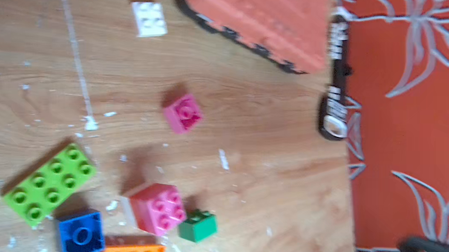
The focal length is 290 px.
[INFO] true width of the lime brick at (38, 196): 3 cm
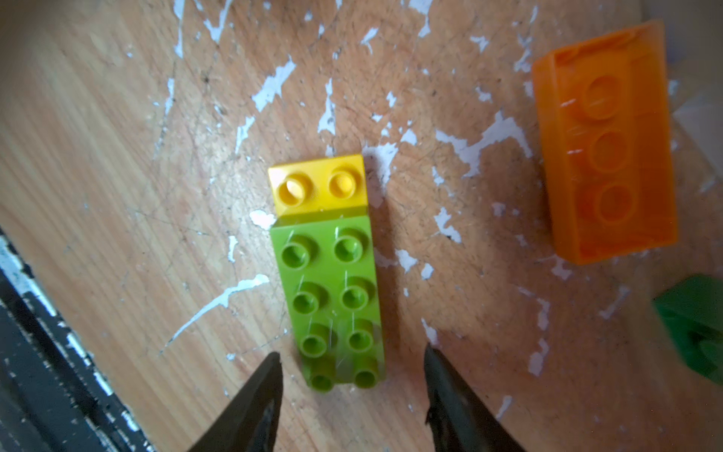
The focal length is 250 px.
[INFO] true width of the green brick at (322, 242): 3 cm
